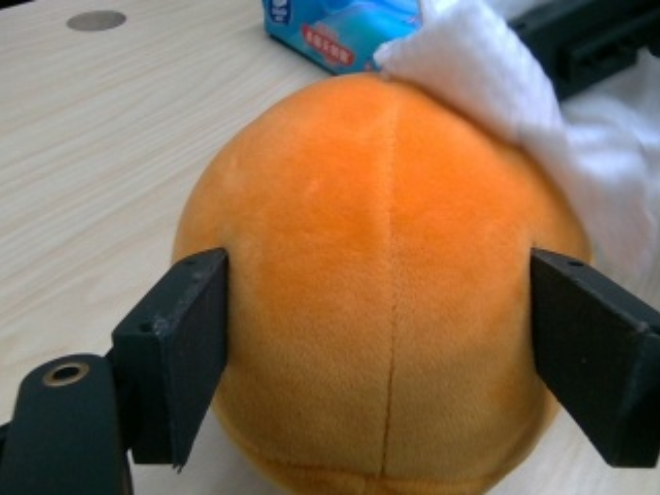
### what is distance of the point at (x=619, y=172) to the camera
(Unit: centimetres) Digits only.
10.3

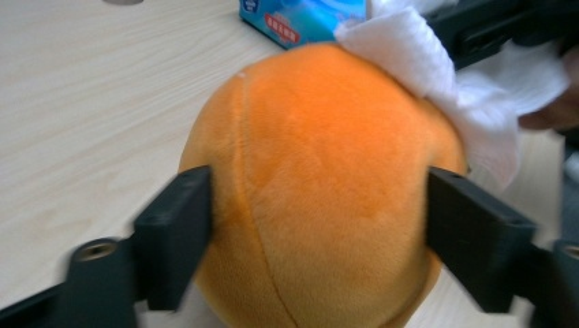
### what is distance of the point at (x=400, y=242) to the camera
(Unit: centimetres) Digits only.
8.0

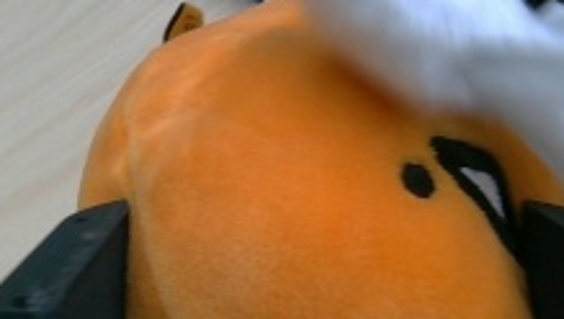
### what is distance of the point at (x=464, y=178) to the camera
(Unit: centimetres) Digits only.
9.1

